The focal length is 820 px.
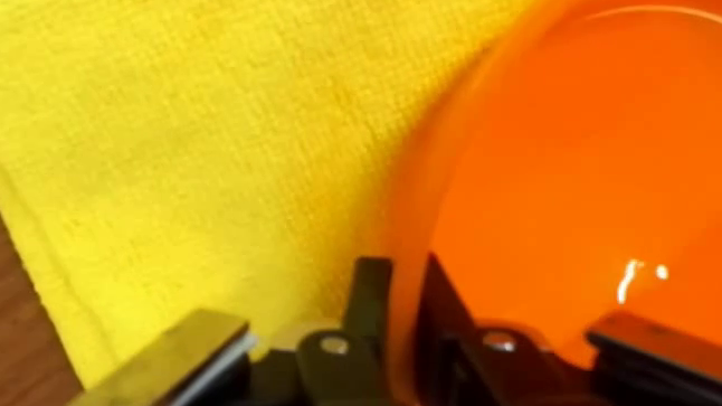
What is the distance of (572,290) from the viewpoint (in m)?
0.209

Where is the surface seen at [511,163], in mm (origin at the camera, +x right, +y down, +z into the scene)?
(35, -9, 198)

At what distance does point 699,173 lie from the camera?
0.691 ft

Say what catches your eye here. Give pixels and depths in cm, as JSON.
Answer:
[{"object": "folded yellow cloth", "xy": [237, 95], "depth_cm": 17.1}]

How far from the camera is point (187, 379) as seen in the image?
11.2 cm

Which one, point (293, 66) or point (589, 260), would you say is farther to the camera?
point (589, 260)

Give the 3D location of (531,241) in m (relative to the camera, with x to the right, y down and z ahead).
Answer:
(0.040, 0.009, 0.203)

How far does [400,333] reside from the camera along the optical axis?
0.141 metres

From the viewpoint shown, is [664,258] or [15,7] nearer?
[15,7]

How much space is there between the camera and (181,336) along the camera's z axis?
0.124 metres

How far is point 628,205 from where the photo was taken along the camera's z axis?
8.20 inches

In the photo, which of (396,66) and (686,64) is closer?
(396,66)

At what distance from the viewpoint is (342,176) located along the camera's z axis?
0.182 meters

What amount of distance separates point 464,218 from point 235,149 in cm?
5.8

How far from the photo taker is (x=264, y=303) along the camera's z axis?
18.5 centimetres

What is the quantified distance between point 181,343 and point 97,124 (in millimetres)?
62

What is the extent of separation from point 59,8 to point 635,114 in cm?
13.2

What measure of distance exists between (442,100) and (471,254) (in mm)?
40
